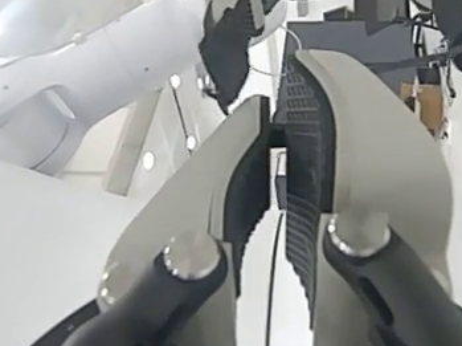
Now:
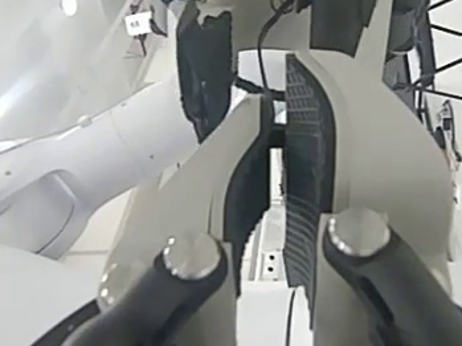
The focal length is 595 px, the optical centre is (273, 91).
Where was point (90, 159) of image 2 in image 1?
[86, 75]
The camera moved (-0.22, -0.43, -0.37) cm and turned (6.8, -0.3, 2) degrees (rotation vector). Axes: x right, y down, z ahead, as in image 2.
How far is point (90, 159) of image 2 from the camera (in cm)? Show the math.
Match in image 1: (86, 75)
Lens distortion: small
With the camera's turn undone = (86, 75) rotated by (-6.8, 0.3, -2) degrees = (89, 152)
Disparity in y = 152 - 159 = -7 px, too small to triangulate
Estimated depth ≈ 57.8 cm
